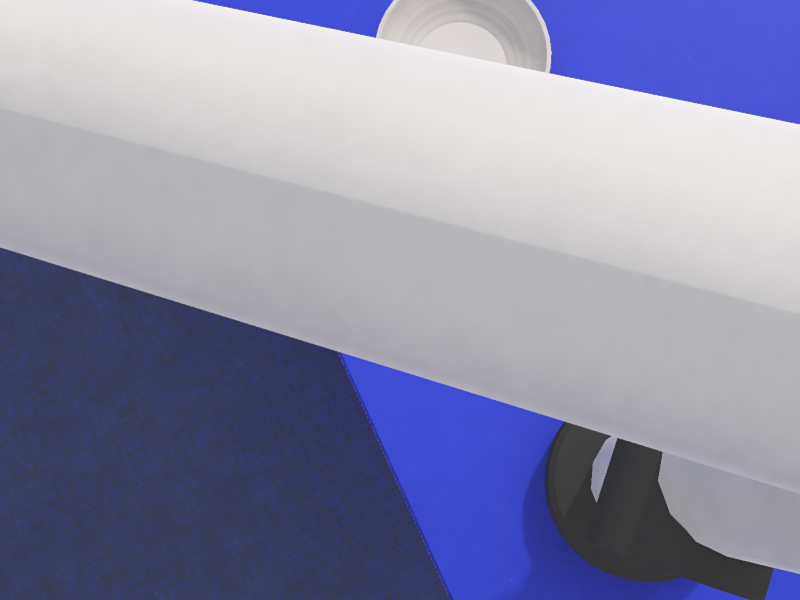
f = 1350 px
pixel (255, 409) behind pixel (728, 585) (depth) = 120 cm
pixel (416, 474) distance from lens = 96 cm
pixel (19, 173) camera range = 35 cm
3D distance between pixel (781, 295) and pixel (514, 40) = 76 cm
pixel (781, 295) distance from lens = 27 cm
